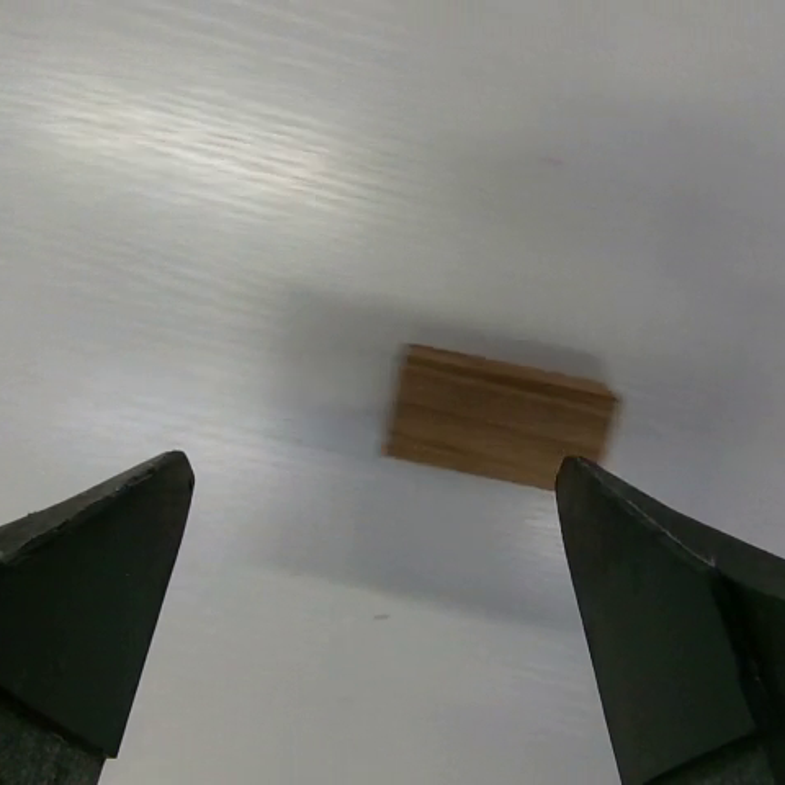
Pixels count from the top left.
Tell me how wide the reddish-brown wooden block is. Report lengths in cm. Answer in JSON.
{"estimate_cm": 3.1}
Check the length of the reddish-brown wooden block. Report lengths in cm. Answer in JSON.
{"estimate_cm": 5.7}
